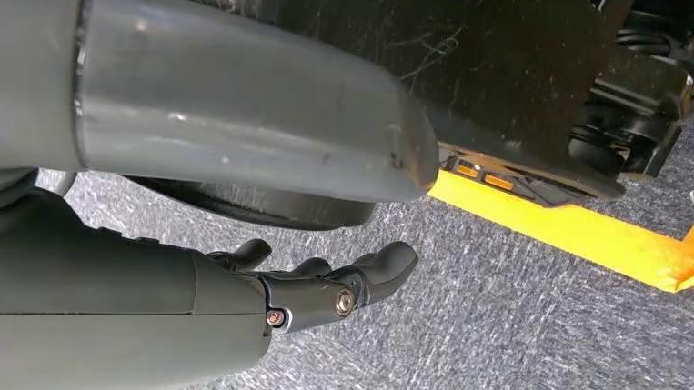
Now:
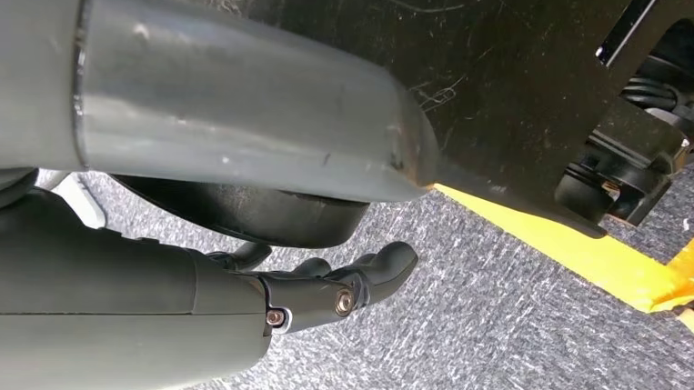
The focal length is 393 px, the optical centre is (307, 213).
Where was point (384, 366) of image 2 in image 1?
[412, 389]
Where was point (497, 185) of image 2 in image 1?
[511, 141]
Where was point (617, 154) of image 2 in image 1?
[622, 104]
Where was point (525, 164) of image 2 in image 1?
[535, 116]
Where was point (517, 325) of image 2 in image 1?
[542, 325]
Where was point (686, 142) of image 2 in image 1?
[690, 79]
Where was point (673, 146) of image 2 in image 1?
[678, 85]
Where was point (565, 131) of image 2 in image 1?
[569, 79]
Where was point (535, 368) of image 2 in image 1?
[570, 368]
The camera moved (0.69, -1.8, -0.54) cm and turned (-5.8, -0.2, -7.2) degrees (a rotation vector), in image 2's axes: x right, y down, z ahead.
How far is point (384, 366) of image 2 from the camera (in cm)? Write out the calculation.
Match in image 1: (412, 389)
Lens distortion: small
With the camera's turn undone = (412, 389) rotated by (5.8, 0.2, 7.2) degrees = (390, 355)
Shift in y = 355 - 366 = -11 px
Pixels from centre = 355 - 213 = 142 px
Depth = (focal length * move down - pixels from centre * move ahead) / shift = (393 * (-1.8) - 142 * (-0.54)) / (-11) = (-707.4 - (-76.68)) / (-11) = -630.72 / (-11) = 57.3 cm
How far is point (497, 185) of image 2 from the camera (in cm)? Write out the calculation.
Match in image 1: (511, 141)
Lens distortion: small
With the camera's turn undone = (511, 141) rotated by (5.8, 0.2, 7.2) degrees = (527, 126)
Shift in y = 126 - 185 = -59 px
Pixels from centre = 126 - 213 = -87 px
Depth = (focal length * move down - pixels from centre * move ahead) / shift = (393 * (-1.8) - (-87) * (-0.54)) / (-59) = (-707.4 - 46.98) / (-59) = -754.38 / (-59) = 12.8 cm
